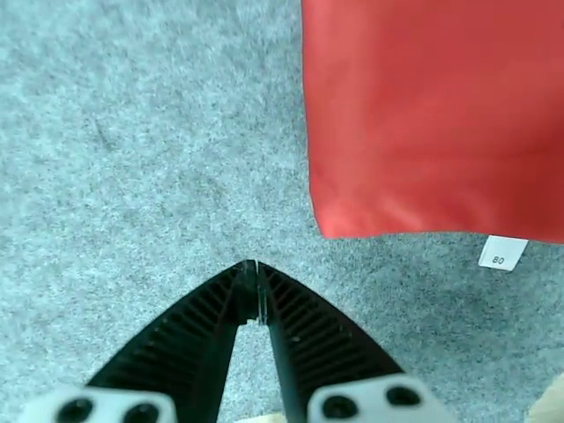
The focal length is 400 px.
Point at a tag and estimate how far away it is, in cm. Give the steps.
Position in the image: (502, 253)
Opposite edges: (482, 250), (521, 256)
Span in pixels = √((521 − 482)² + (256 − 250)²) = 39 px
Actual span ≈ 1.9 cm
Depth = focal length × actual span / span in pixels = 400 × 1.9 / 39 = 19.5 cm
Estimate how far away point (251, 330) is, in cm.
21.1
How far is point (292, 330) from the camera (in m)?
0.10
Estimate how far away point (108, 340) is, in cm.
21.8
